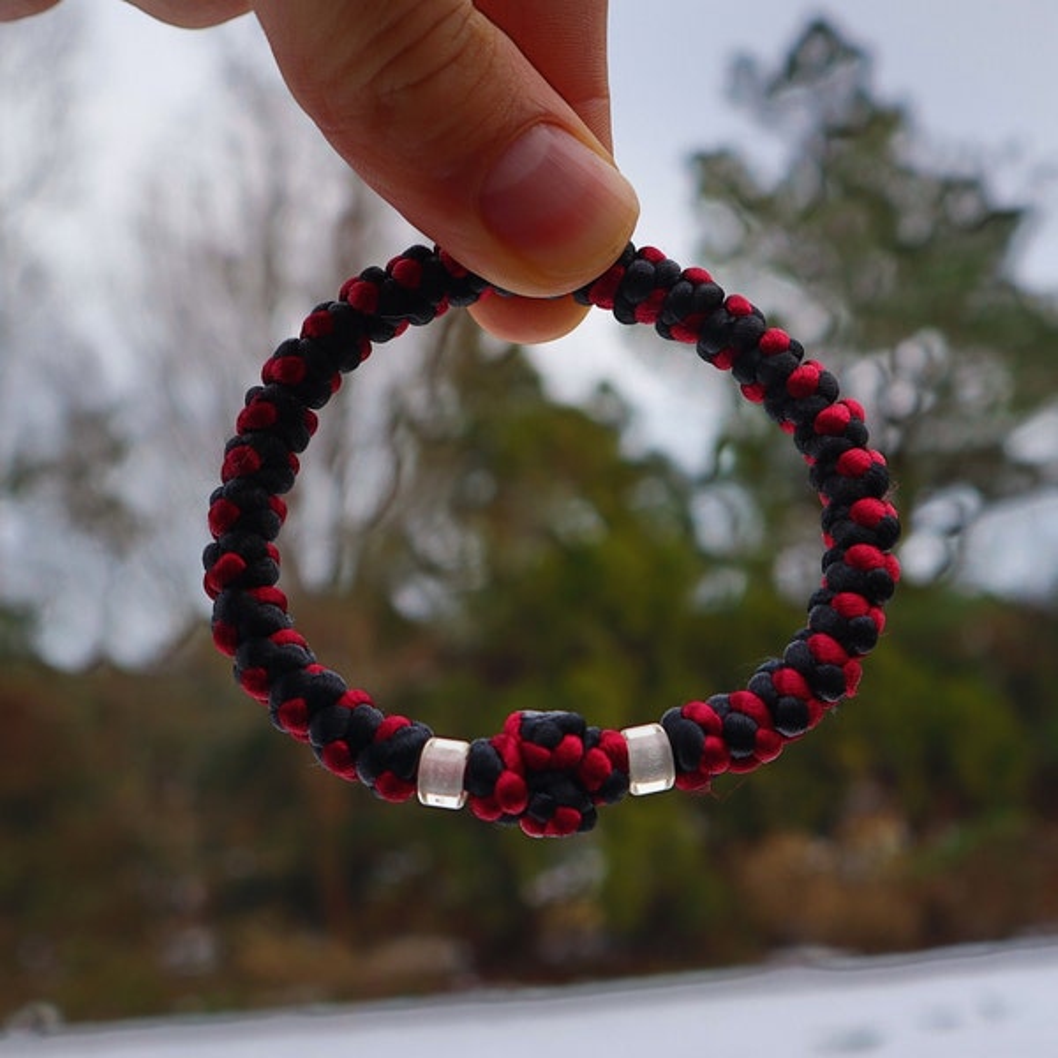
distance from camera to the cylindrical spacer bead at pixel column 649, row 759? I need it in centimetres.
Around 20 cm.
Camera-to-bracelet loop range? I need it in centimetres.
Around 20 cm.
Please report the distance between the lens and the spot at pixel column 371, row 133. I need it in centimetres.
Around 20 cm.
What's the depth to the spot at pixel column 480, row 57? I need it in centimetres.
Around 20 cm.
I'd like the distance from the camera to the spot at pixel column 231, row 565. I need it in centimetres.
Around 21 cm.
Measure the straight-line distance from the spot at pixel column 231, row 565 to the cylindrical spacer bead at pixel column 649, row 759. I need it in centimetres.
Around 5 cm.
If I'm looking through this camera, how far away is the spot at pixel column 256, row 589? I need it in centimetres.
Around 21 cm.
